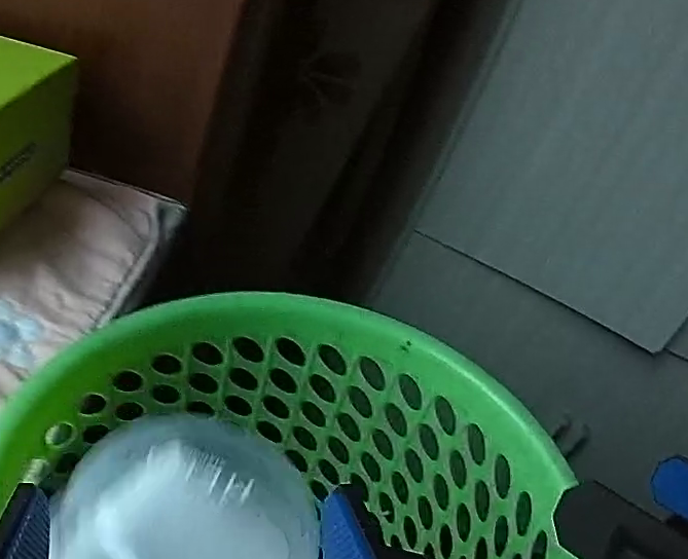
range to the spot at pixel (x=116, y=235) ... 14.6 inches.
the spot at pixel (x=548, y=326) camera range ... 29.5 inches.
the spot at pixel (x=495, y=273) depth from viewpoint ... 28.1 inches.
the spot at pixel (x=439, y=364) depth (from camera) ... 13.0 inches.
